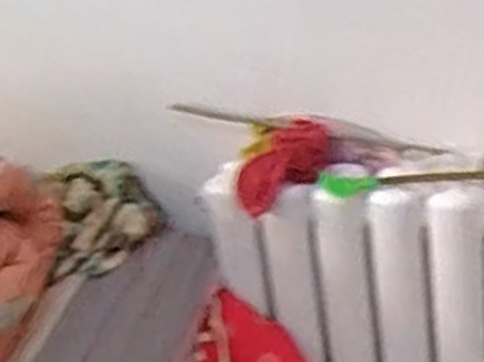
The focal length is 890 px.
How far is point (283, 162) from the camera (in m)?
1.093
